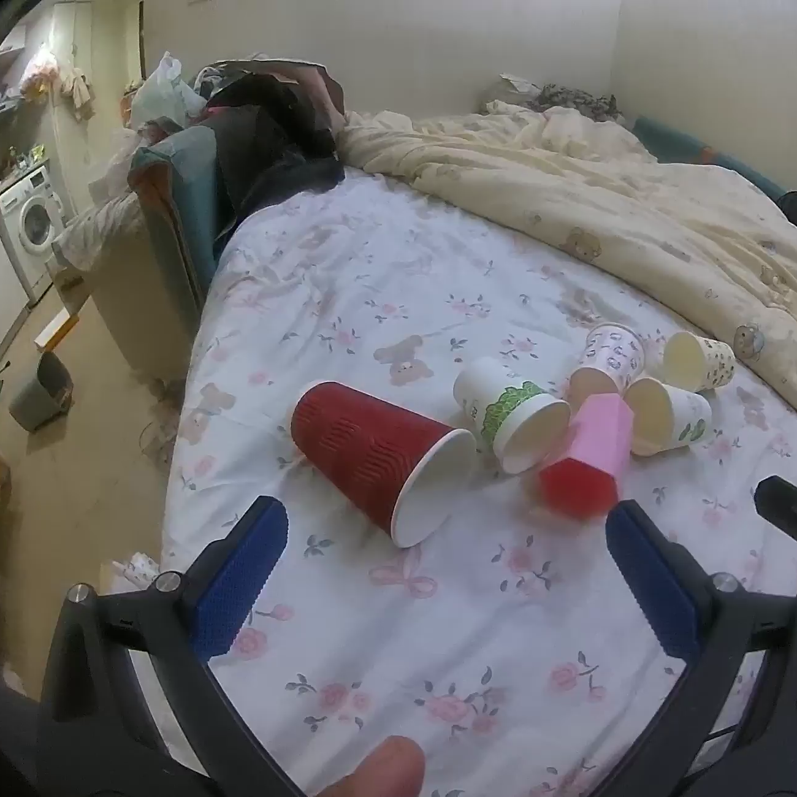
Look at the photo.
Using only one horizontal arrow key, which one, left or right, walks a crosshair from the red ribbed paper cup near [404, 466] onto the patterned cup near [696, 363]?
right
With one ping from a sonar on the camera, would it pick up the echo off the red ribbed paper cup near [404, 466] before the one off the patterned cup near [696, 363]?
yes
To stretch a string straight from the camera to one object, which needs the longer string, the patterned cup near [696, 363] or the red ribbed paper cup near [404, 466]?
the patterned cup
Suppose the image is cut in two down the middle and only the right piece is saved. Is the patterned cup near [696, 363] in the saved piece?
yes
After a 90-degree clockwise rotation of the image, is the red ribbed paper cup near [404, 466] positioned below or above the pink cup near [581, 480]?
above
